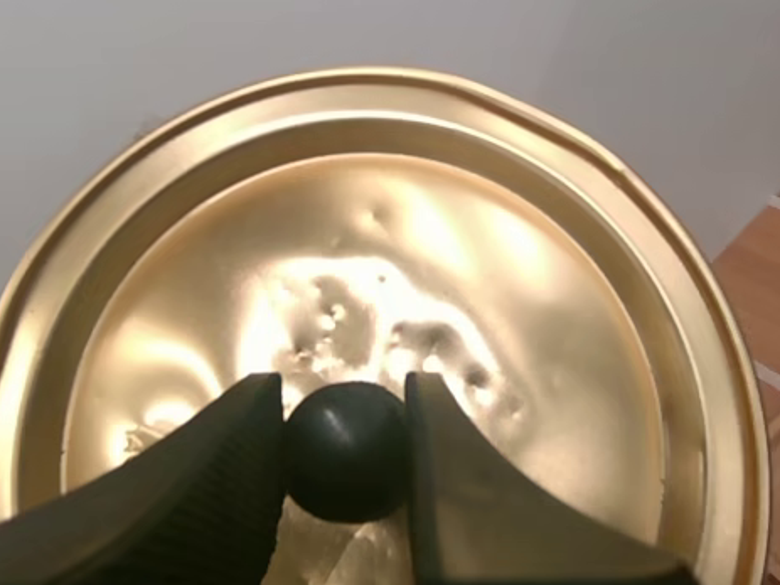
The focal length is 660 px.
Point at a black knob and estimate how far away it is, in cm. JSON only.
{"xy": [347, 456], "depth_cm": 11.8}
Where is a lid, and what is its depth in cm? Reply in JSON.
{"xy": [368, 255], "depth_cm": 14.9}
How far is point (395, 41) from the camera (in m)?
0.366
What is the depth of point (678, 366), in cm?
13.5
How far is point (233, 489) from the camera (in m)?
0.095
